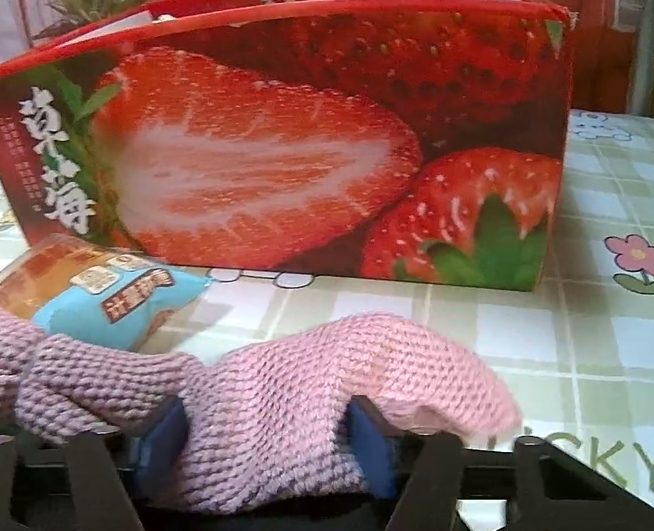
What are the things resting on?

A green and white checked tablecloth

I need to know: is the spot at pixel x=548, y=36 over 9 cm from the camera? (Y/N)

Y

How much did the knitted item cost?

Can't tell from the photo.

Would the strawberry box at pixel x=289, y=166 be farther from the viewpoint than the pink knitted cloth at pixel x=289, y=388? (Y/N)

Y

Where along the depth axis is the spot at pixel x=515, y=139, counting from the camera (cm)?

17.9 cm

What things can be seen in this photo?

A box with strawberry pictures, a small blue and orange-brown package, a pink knitted item and dark gripper parts are on or above a patterned tablecloth.

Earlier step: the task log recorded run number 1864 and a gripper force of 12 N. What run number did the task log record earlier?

The task log recorded run number 1864.

